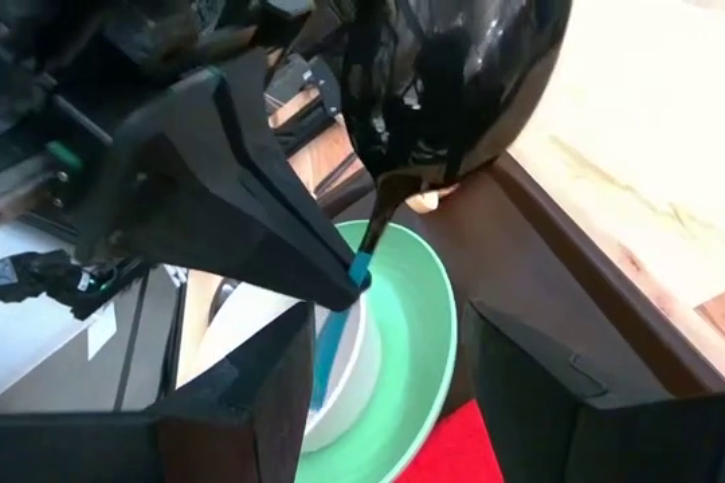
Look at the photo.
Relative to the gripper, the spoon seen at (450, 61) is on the right.
